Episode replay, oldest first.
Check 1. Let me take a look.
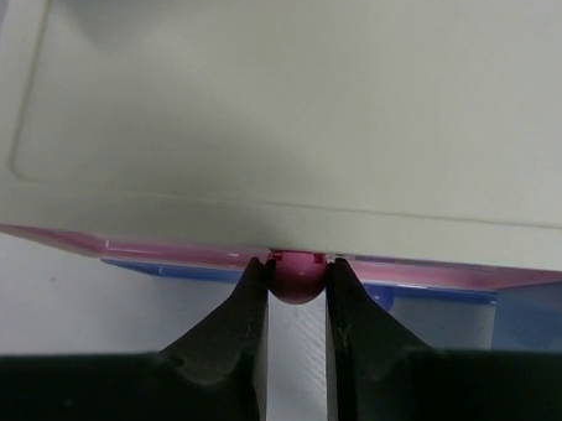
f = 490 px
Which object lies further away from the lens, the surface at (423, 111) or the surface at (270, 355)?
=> The surface at (270, 355) is the more distant one.
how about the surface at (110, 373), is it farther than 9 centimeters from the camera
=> No.
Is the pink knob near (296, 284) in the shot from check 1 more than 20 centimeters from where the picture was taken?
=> No.
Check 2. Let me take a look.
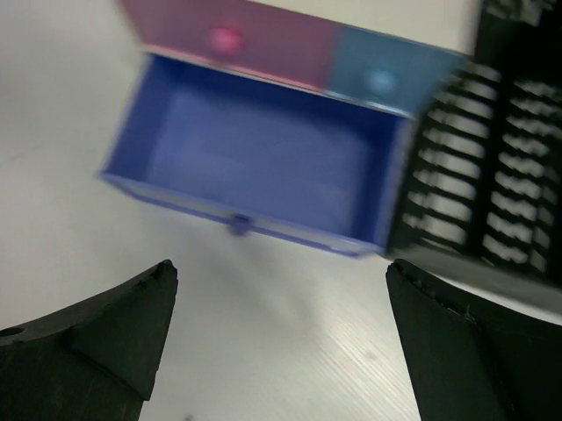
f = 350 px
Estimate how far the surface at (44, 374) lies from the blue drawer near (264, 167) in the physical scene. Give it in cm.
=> approx 28.9 centimeters
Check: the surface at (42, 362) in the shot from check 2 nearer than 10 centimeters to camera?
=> Yes.
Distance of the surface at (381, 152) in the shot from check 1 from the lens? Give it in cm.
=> The camera is 11.0 centimeters from the surface at (381, 152) in the shot from check 1.
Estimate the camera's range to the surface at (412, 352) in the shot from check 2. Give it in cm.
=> Roughly 11.9 centimeters from the viewpoint.
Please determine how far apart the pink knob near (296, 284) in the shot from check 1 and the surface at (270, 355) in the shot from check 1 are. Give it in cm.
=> 13.3 centimeters
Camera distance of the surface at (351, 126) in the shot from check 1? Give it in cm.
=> It's 11.2 centimeters away.
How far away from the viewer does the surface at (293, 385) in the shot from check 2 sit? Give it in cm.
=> That's 30.0 centimeters.
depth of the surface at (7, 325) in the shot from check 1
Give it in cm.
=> The depth is 25.3 centimeters.
